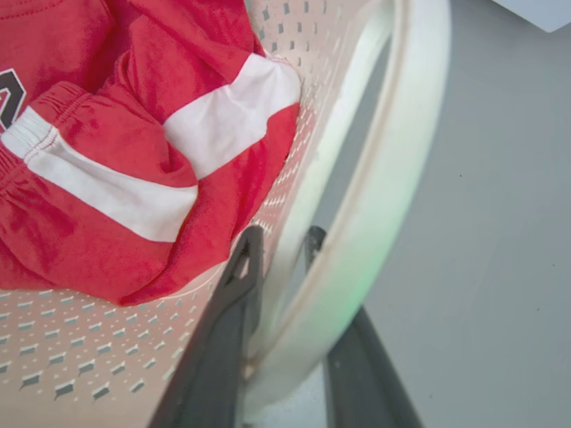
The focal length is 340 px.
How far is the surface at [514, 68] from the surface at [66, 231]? 33 cm or so.
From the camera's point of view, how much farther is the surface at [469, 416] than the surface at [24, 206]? 8 cm, approximately.
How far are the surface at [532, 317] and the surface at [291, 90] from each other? Just about 25 cm.
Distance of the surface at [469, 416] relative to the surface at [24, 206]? 33 cm or so.
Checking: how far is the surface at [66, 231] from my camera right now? Around 18 cm.
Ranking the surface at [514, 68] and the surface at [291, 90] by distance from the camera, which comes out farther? That would be the surface at [514, 68].
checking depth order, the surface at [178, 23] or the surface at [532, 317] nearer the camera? It looks like the surface at [178, 23] is nearer.
